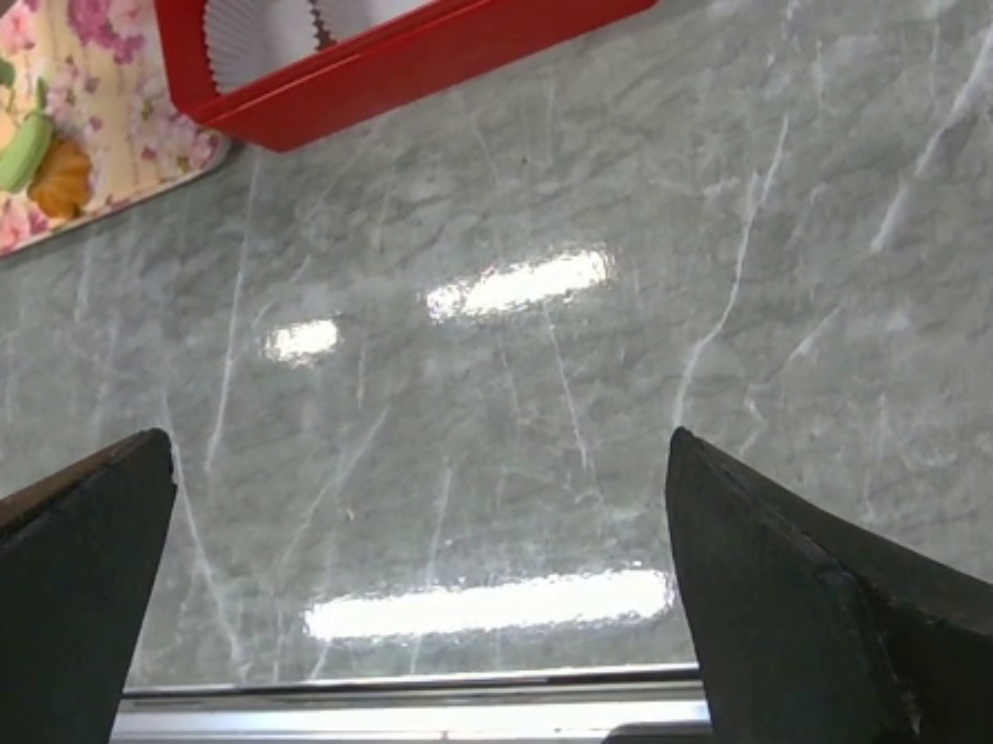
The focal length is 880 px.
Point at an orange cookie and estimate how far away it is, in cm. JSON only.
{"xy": [59, 190], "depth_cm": 46.1}
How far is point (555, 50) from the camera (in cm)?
35.7
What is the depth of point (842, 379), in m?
0.308
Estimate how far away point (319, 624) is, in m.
0.402
